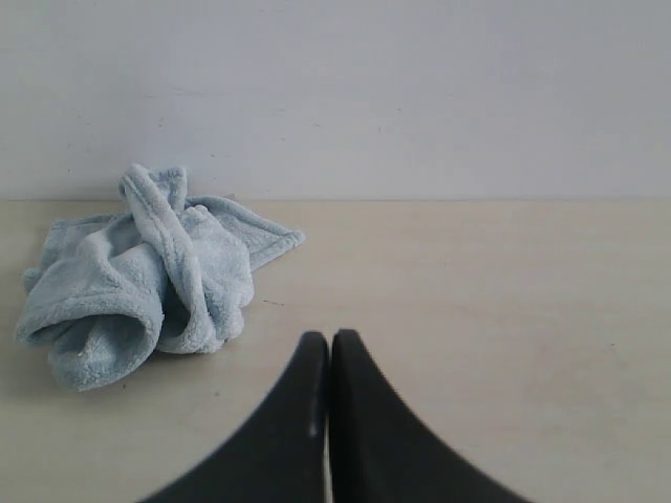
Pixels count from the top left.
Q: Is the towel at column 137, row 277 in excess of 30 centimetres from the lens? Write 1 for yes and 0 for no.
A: 1
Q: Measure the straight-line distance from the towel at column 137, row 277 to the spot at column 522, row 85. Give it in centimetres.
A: 46.7 centimetres
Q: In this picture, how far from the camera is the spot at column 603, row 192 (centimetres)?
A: 66.1 centimetres
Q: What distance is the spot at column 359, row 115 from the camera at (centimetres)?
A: 63.4 centimetres
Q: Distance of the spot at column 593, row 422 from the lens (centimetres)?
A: 35.8 centimetres
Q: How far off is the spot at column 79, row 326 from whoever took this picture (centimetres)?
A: 39.2 centimetres
